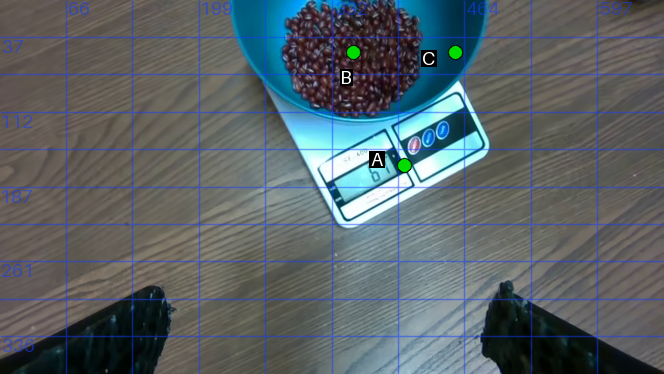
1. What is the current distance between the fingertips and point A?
213 millimetres
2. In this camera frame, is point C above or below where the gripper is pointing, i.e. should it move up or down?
Up
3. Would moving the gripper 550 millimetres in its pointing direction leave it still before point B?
No
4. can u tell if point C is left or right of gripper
Right
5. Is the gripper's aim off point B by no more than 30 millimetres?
No
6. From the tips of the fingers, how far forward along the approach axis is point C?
189 millimetres
